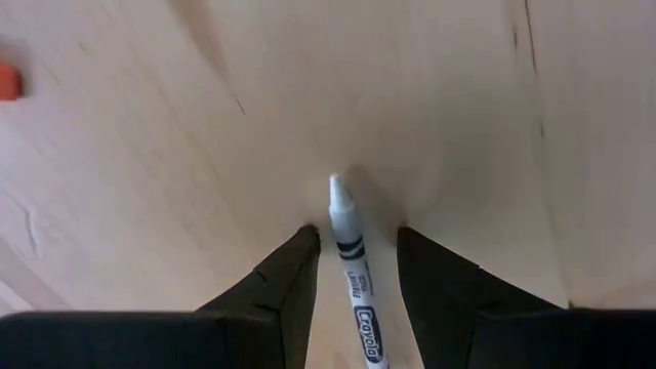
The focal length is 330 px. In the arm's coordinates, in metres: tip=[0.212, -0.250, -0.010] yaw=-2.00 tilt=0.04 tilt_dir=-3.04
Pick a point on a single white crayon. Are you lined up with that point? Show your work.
Single white crayon: pixel (352, 269)
Spot straight below the gripper: (360, 245)
Offset right in the image ≈ -0.003 m
Offset up in the image ≈ -0.005 m
Image right, in the arm's axes = (cos(yaw), sin(yaw)) = (cos(-2.00), sin(-2.00)) = (-0.416, -0.909)
Image up, in the arm's axes = (-sin(yaw), cos(yaw)) = (0.909, -0.416)
Move = offset right × image right + offset up × image up = -0.003 × (-0.416, -0.909) + (-0.005) × (0.909, -0.416) = (-0.003, 0.005) m
Target = tip + move = (0.212, -0.250) + (-0.003, 0.005) = (0.209, -0.245) m
Distance to move = √((-0.003)² + 0.005²) = 0.006 m
Lined up (within 0.02 m)? 0.006 < 0.02, so yes
